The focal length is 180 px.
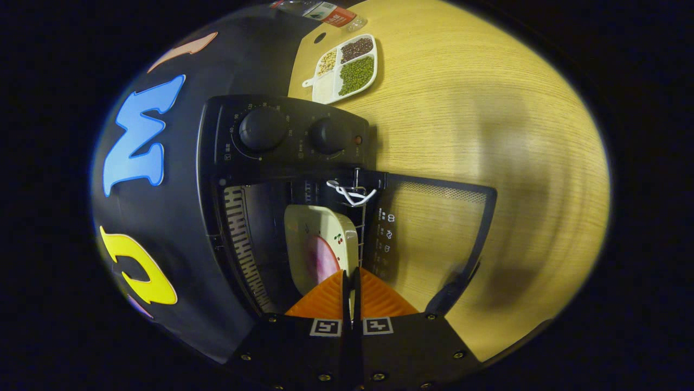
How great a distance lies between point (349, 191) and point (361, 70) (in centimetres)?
19.9

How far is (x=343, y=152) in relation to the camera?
0.565 feet

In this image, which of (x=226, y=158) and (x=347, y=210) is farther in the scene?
(x=347, y=210)

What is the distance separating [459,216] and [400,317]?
0.420ft

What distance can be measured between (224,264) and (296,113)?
158 mm

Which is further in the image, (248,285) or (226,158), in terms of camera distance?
(248,285)

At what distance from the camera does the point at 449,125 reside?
0.447 ft

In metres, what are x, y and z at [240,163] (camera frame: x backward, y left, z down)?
(-0.107, 0.079, -0.030)

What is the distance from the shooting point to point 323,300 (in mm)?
92

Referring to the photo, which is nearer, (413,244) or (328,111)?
(328,111)

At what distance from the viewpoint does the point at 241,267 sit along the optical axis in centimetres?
12.6

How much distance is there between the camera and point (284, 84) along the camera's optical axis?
370 millimetres

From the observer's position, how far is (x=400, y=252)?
0.676ft

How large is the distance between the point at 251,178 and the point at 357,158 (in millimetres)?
116

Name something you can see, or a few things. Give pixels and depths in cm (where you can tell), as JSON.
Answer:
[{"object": "black oven", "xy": [282, 141], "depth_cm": 12.3}, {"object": "bottle", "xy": [320, 10]}, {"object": "white cord", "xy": [349, 196]}, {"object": "cream plate", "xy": [302, 230]}, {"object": "wire rack", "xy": [360, 216]}, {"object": "light wooden table", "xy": [488, 108]}]

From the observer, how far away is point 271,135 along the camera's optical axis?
0.356ft

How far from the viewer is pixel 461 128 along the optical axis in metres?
0.128

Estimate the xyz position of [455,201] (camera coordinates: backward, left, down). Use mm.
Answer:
(-149, -105, 2)
